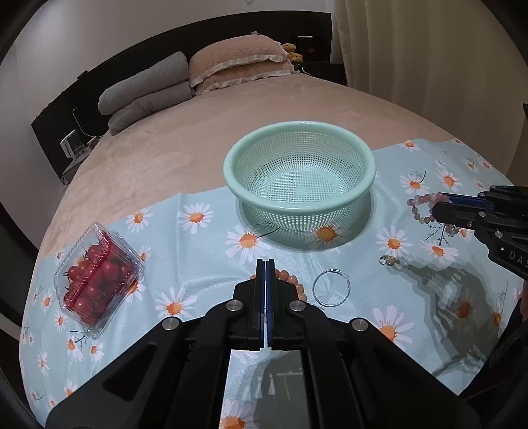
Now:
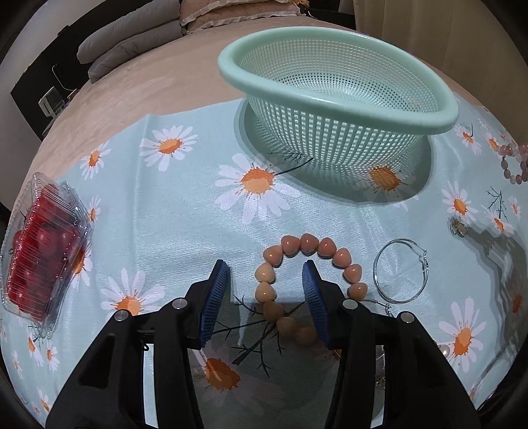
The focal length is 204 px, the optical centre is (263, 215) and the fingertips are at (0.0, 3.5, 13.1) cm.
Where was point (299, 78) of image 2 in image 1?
[279, 161]
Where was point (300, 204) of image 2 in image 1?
[271, 253]
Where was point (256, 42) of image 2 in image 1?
[247, 145]
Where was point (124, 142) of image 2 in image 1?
[163, 210]
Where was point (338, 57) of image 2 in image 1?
[305, 143]
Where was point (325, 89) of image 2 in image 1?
[297, 169]
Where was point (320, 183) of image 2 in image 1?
[284, 241]
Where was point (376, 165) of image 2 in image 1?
[322, 226]
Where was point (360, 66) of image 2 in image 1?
[320, 147]
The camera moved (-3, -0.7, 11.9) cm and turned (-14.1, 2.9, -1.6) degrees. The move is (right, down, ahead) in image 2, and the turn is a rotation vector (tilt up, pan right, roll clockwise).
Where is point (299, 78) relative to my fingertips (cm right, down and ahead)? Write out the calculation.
Match in image 1: (279, 161)
Lens distortion: too large to triangulate
Estimated depth ≈ 21.1 cm
Right of the camera ≈ 4.5 cm
Down from the camera ≈ -17.1 cm
Offset = (right, down, depth) - fingertips = (4.5, -17.1, 21.1) - (0.0, 3.5, 13.1) = (4.5, -20.6, 8.0) cm
Is that point where the fingertips would close? no
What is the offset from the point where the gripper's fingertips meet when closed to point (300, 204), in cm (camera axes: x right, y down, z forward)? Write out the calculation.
Match in image 1: (271, 253)
Lens distortion: small
With the camera's turn undone = (271, 253) rotated by (14.1, -2.9, 1.6) degrees = (260, 202)
Shift in x = 260 - 300 = -40 px
Pixels from centre = 260 - 263 = -3 px
Depth = (focal length * move right - pixels from centre * move ahead) / shift = (204 * (-3) - (-3) * 11.9) / (-40) = (-612 - (-35.7)) / (-40) = -576.3 / (-40) = 14.4 cm
Right of the camera = (x - centre x) * depth / focal length = (300 - 263) * 14.4 / 204 = 2.6 cm
Down from the camera = (y - centre y) * depth / focal length = (204 - 215) * 14.4 / 204 = -0.8 cm
Offset = (right, down, depth) - fingertips = (2.6, -0.8, 14.4) - (0.0, 3.5, 13.1) = (2.6, -4.3, 1.3) cm
Is that point where the fingertips would close? no
